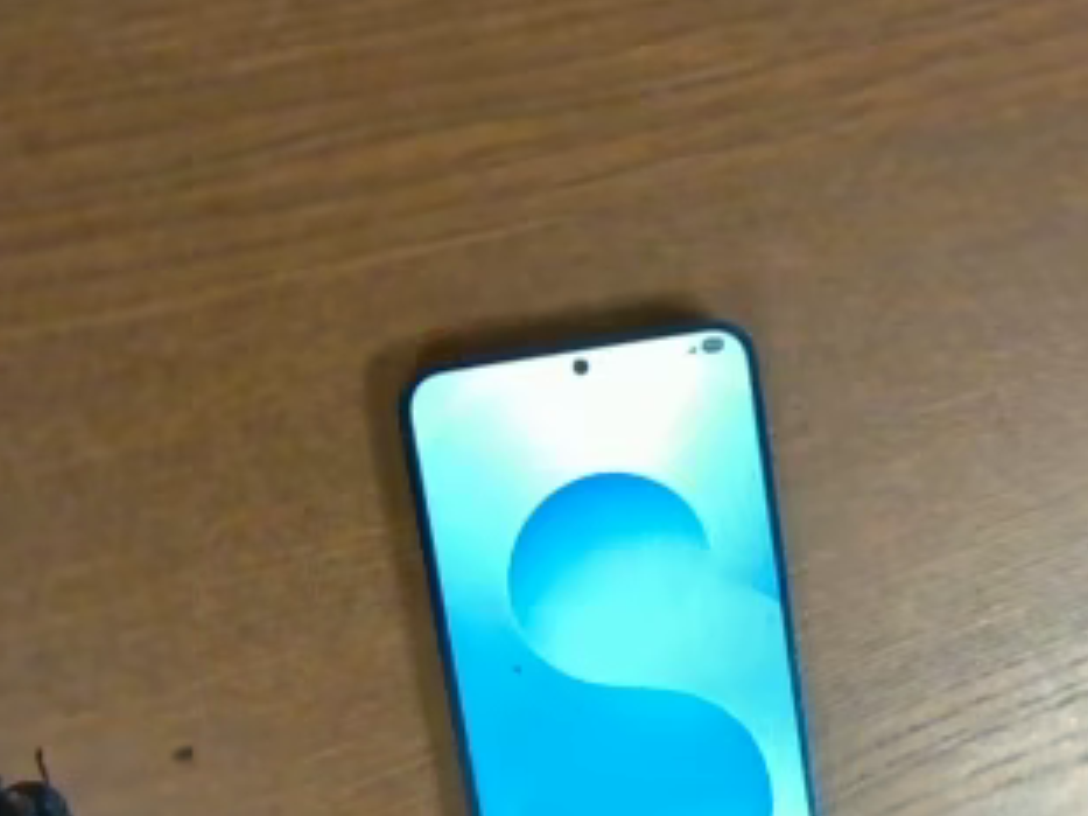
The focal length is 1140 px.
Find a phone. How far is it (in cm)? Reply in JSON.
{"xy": [589, 467], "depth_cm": 24.0}
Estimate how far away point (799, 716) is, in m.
0.256
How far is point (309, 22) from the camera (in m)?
0.230
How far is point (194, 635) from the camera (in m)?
0.234
